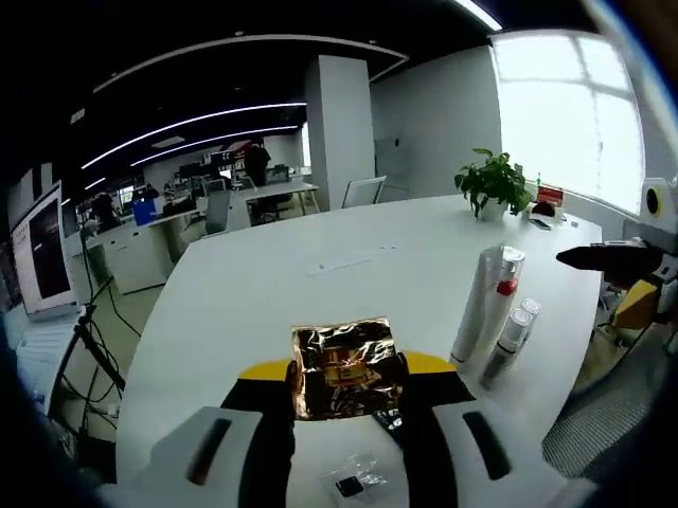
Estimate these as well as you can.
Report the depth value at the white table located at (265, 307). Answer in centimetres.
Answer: 44.3
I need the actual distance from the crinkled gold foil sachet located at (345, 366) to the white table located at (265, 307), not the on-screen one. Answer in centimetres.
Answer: 37.9
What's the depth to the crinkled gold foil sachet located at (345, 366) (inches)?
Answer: 4.2
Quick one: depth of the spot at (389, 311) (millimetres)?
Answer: 406
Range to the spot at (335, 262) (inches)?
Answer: 24.0
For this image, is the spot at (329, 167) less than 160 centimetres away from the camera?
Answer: No.
